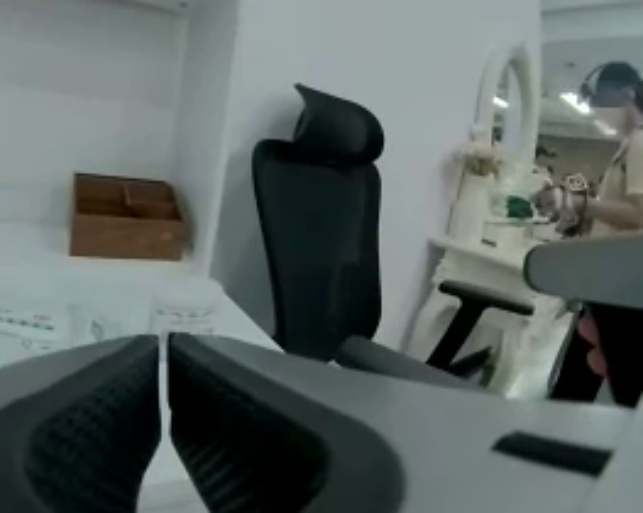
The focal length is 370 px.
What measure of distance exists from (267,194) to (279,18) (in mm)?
446

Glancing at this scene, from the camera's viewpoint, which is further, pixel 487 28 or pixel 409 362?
pixel 487 28

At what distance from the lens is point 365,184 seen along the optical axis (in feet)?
3.43

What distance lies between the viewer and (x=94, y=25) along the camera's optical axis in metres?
0.51

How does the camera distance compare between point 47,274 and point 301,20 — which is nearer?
point 47,274

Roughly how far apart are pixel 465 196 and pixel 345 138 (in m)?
0.70

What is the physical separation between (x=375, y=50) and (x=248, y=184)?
56.3 cm

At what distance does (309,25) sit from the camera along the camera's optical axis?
84.1cm

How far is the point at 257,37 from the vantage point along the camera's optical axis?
758 mm

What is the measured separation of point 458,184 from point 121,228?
1294 mm

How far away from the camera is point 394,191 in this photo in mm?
1241

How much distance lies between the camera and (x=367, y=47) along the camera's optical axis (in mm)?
993

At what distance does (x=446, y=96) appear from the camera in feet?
4.28

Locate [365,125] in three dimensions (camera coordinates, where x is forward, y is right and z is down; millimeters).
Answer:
(958, 126, -329)

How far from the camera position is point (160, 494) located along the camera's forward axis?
9.08 inches

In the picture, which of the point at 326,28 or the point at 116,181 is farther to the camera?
the point at 326,28

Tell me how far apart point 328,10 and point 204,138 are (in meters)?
0.57

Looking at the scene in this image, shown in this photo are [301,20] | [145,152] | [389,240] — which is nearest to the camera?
[145,152]

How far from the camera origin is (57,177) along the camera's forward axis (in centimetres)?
56.7

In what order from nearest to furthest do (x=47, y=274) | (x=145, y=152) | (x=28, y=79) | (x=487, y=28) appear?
(x=47, y=274) → (x=28, y=79) → (x=145, y=152) → (x=487, y=28)

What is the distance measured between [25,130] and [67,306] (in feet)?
1.43

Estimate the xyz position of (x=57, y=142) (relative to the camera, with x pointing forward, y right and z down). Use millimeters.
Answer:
(545, -486, -203)

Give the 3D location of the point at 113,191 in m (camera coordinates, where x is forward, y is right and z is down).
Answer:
(0.576, -0.362, -0.106)
